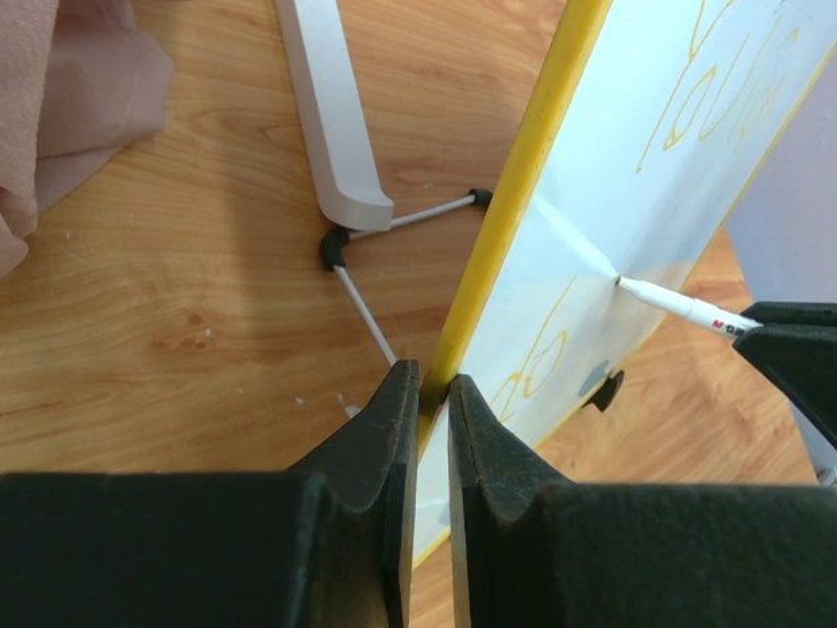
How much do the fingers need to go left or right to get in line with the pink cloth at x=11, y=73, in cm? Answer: Maybe 8.1 centimetres to the left.
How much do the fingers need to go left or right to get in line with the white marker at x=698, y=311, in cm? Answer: Maybe 10.2 centimetres to the right.
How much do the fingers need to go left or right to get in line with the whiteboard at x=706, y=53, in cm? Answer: Maybe 7.2 centimetres to the right.
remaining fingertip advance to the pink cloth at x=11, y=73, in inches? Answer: Still 0.9 inches.
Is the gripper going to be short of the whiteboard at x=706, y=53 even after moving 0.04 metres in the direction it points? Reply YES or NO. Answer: YES
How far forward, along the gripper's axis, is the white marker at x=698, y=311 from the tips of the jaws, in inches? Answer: 2.6 inches from the fingertips.
